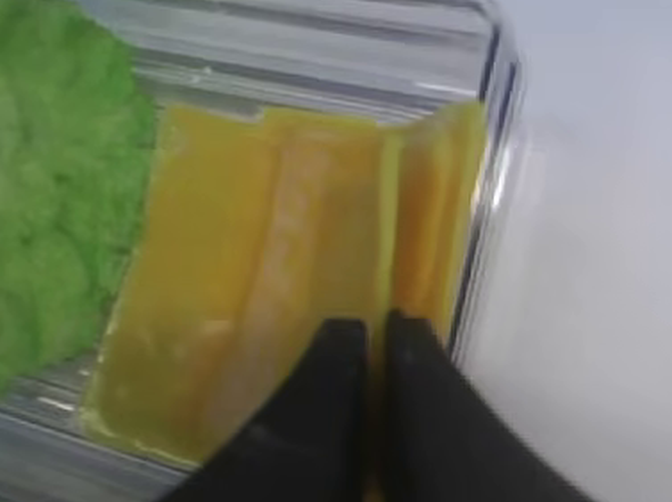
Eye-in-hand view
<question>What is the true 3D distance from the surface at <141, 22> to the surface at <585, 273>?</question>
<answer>146 millimetres</answer>
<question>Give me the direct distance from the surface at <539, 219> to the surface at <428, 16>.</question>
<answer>They're about 65 millimetres apart.</answer>
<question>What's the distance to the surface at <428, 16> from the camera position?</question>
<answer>239 millimetres, roughly.</answer>
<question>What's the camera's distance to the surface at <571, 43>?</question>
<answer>Looks like 227 millimetres.</answer>
